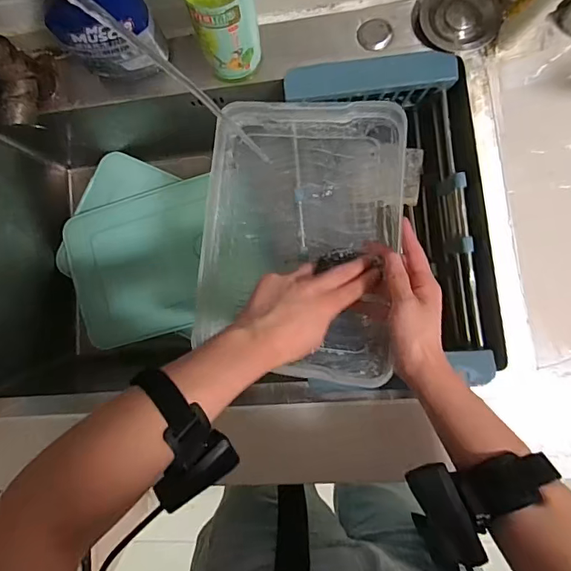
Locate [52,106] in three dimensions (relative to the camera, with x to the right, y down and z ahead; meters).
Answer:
(-0.303, -0.232, 0.508)

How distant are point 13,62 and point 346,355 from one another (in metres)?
0.488

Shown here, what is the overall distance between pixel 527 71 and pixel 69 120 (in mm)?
674

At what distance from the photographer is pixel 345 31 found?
19.67 inches

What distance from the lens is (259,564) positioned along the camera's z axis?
0.445 m

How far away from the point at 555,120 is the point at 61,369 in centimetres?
78.8

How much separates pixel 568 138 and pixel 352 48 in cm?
32.5

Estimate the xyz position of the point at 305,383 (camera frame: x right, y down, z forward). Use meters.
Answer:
(0.018, 0.105, 0.506)

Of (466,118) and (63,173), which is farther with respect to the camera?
(63,173)

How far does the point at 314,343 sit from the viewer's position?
0.428 m

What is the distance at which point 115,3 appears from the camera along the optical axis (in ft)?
1.213

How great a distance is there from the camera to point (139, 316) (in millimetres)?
671

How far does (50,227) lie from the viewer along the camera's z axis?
25.32 inches

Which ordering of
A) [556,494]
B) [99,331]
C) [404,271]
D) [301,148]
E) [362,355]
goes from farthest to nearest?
[99,331] > [301,148] > [362,355] > [404,271] > [556,494]

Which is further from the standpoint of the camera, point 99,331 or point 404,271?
point 99,331

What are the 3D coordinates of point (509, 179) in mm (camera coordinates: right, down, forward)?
(327, -162, 676)

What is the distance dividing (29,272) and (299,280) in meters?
0.423

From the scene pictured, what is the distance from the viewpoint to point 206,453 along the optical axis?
375 mm

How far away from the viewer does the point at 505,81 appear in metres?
0.512

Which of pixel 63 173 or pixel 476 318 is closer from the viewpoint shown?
pixel 476 318

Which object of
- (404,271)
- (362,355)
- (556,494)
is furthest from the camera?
(362,355)

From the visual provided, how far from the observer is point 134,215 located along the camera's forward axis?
26.07 inches

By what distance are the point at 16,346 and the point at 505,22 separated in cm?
72.3
